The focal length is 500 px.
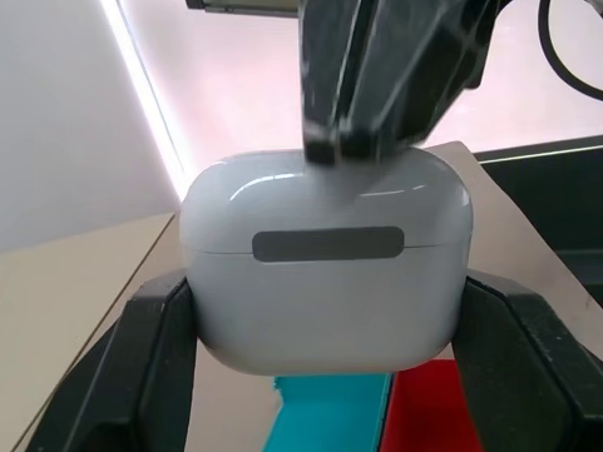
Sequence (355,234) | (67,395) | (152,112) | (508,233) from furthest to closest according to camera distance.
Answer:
(152,112), (508,233), (355,234), (67,395)

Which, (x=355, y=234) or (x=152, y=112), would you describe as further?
(x=152, y=112)

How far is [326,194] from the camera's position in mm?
82

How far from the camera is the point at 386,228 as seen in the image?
3.28 inches

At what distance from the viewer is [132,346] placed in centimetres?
6.8

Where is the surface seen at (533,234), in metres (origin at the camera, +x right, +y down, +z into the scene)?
(0.183, 0.007, 0.402)

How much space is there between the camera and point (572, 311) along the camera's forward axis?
0.31m

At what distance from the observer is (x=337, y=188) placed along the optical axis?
82mm

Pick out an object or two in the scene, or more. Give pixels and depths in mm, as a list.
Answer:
- small rounded white plastic case (325, 263): 86 mm

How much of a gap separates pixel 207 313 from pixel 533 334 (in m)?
0.05

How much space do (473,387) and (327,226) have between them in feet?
0.13

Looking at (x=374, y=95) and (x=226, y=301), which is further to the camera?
(x=226, y=301)

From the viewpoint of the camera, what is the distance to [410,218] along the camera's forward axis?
83 mm

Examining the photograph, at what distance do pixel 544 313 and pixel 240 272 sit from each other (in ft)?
0.16

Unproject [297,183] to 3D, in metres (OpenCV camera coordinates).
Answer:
(-0.001, -0.007, 0.083)

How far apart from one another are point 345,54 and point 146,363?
0.159 feet

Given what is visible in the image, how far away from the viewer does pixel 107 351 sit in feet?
0.22

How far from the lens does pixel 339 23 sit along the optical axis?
0.07 metres
